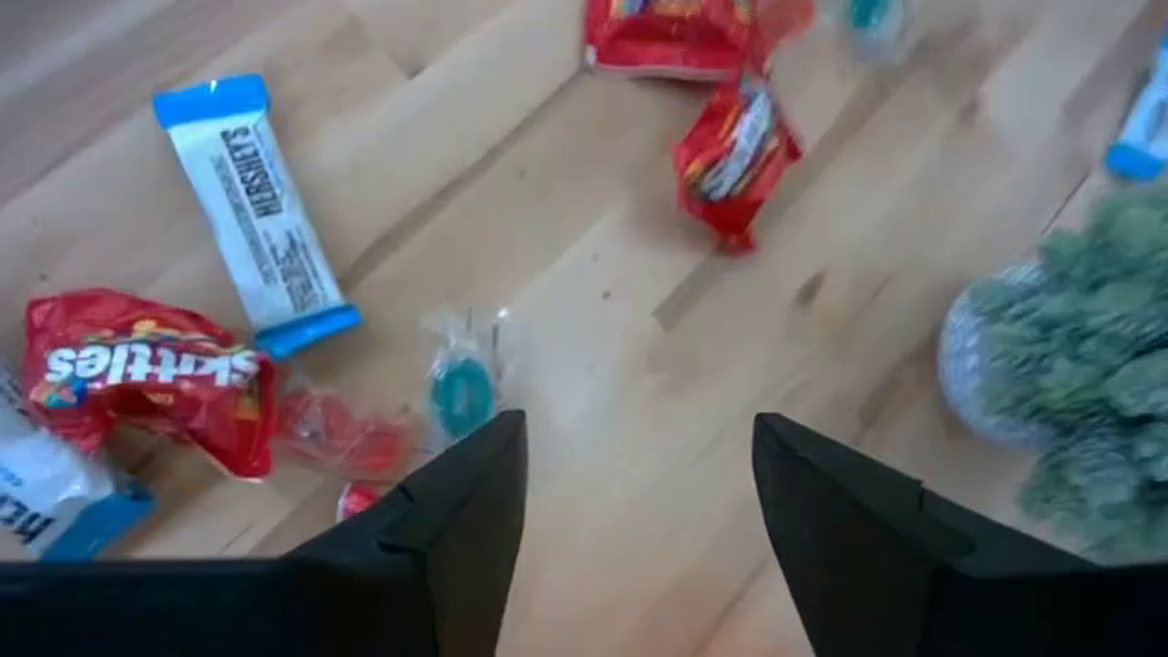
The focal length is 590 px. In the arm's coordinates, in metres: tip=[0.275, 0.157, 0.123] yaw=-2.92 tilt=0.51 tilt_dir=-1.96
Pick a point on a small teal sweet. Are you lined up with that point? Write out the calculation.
Small teal sweet: pixel (460, 384)
Going straight down, the gripper lands at: (517, 402)
Offset right in the image ≈ -0.023 m
Offset up in the image ≈ 0.008 m
Image right, in the arm's axes = (cos(yaw), sin(yaw)) = (cos(-2.92), sin(-2.92)) = (-0.976, -0.220)
Image up, in the arm's axes = (-sin(yaw), cos(yaw)) = (0.220, -0.976)
Move = offset right * image right + offset up * image up = -0.023 * (-0.976, -0.220) + 0.008 * (0.220, -0.976) = (0.024, -0.003) m
Goal = tip + move = (0.275, 0.157) + (0.024, -0.003) = (0.299, 0.154) m
Length of the move = sqrt(0.024^2 + (-0.003)^2) = 0.024 m
Lined up (within 0.02 m)? 0.024 >= 0.02, so no
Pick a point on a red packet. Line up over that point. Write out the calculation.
Red packet: pixel (146, 375)
Going straight down, the gripper lands at: (517, 402)
Offset right in the image ≈ -0.114 m
Offset up in the image ≈ 0.012 m
Image right, in the arm's axes = (cos(yaw), sin(yaw)) = (cos(-2.92), sin(-2.92)) = (-0.976, -0.220)
Image up, in the arm's axes = (-sin(yaw), cos(yaw)) = (0.220, -0.976)
Move = offset right * image right + offset up * image up = -0.114 * (-0.976, -0.220) + 0.012 * (0.220, -0.976) = (0.114, 0.013) m
Goal = tip + move = (0.275, 0.157) + (0.114, 0.013) = (0.389, 0.170) m
Length of the move = sqrt(0.114^2 + 0.013^2) = 0.115 m
Lined up before the move (within 0.02 m)? 0.115 >= 0.02, so no
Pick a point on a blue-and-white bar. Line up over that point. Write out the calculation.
Blue-and-white bar: pixel (256, 210)
Going straight down, the gripper lands at: (517, 402)
Offset right in the image ≈ -0.091 m
Offset up in the image ≈ 0.066 m
Image right, in the arm's axes = (cos(yaw), sin(yaw)) = (cos(-2.92), sin(-2.92)) = (-0.976, -0.220)
Image up, in the arm's axes = (-sin(yaw), cos(yaw)) = (0.220, -0.976)
Move = offset right * image right + offset up * image up = -0.091 * (-0.976, -0.220) + 0.066 * (0.220, -0.976) = (0.103, -0.044) m
Goal = tip + move = (0.275, 0.157) + (0.103, -0.044) = (0.378, 0.113) m
Length of the move = sqrt(0.103^2 + (-0.044)^2) = 0.112 m
Lined up before the move (within 0.02 m)? 0.112 >= 0.02, so no
